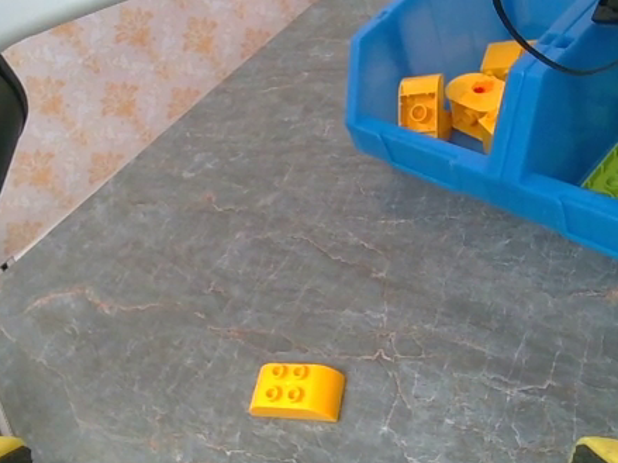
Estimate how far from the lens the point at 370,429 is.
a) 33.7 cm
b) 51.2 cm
a) 33.7 cm
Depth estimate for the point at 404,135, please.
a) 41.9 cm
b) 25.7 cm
a) 41.9 cm
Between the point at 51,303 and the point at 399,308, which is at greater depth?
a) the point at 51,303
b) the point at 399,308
a) the point at 51,303
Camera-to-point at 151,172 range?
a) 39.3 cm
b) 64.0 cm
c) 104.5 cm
b) 64.0 cm
